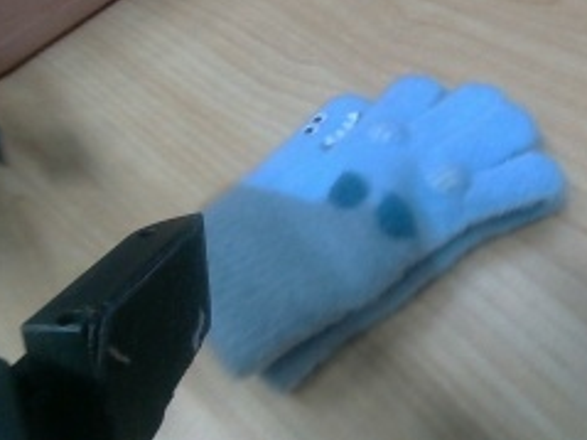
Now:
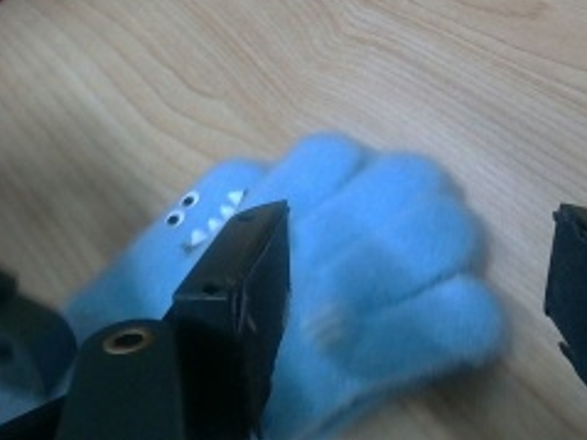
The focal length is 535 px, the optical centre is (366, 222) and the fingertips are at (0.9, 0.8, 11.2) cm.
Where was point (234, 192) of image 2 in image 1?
[352, 113]
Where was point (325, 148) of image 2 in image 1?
[415, 84]
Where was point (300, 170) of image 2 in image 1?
[400, 98]
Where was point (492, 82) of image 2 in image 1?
[528, 46]
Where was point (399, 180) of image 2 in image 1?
[476, 101]
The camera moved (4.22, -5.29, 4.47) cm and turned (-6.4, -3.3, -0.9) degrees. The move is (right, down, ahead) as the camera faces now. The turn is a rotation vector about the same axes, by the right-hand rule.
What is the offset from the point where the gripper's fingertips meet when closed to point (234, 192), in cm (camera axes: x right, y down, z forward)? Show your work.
In image 1: (352, 113)
Lens distortion: small
With the camera's turn undone = (352, 113) rotated by (6.4, 3.3, 0.9) degrees = (385, 49)
Parallax in x = 385 − 234 = 151 px
Pixels from centre = 385 − 366 = 19 px
Depth = (focal length × move right − pixels from centre × move ahead) ÷ parallax = (535 × 4.22 − 19 × 4.47) ÷ 151 = (2257.7 − 84.93) ÷ 151 = 2172.77 ÷ 151 = 14.4 cm
Right of the camera = (x − centre x) × depth ÷ focal length = (234 − 366) × 14.4 ÷ 535 = -3.6 cm
Down from the camera = (y − centre y) × depth ÷ focal length = (192 − 222) × 14.4 ÷ 535 = -0.8 cm
From the fingertips = (right, down, depth) − fingertips = (-3.6, -0.8, 14.4) − (0.9, 0.8, 11.2) = (-4.5, -1.6, 3.2) cm
Would the fingertips close on that exact spot? no
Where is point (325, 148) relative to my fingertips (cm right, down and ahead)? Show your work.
In image 1: (415, 84)
Lens distortion: small
With the camera's turn undone = (415, 84) rotated by (6.4, 3.3, 0.9) degrees = (451, 18)
Parallax in y = 18 − 148 = -130 px
Pixels from centre = 18 − 222 = -204 px
Depth = (focal length × move down − pixels from centre × move ahead) ÷ parallax = (535 × (-5.29) − (-204) × 4.47) ÷ (-130) = (-2830.15 − (-911.88)) ÷ (-130) = -1918.27 ÷ (-130) = 14.8 cm
Right of the camera = (x − centre x) × depth ÷ focal length = (325 − 366) × 14.8 ÷ 535 = -1.1 cm
Down from the camera = (y − centre y) × depth ÷ focal length = (148 − 222) × 14.8 ÷ 535 = -2.0 cm
From the fingertips = (right, down, depth) − fingertips = (-1.1, -2.0, 14.8) − (0.9, 0.8, 11.2) = (-2.0, -2.8, 3.6) cm
Would the fingertips close on that exact spot? no
